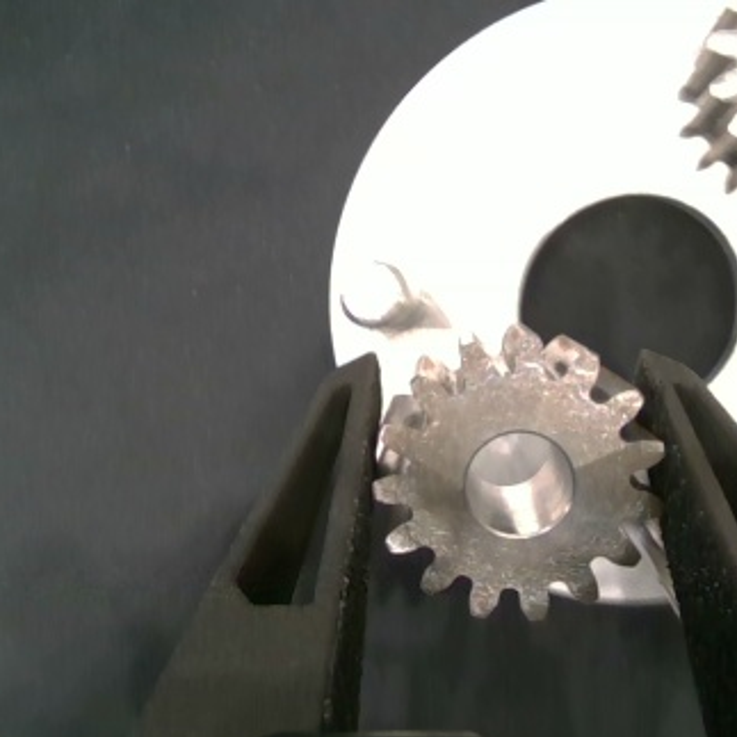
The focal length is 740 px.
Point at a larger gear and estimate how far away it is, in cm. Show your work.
Position in the image: (551, 487)
Edge pixels: (468, 578), (579, 346)
Size in the image = √((579 - 468)² + (578 - 346)²) = 257 px
True size ≈ 3.6 cm
Distance from the camera = focal length × true size / size in the image = 740 × 3.6 / 257 = 10.4 cm
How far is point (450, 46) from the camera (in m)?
0.173
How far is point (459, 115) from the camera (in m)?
0.170
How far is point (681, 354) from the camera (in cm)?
17.4
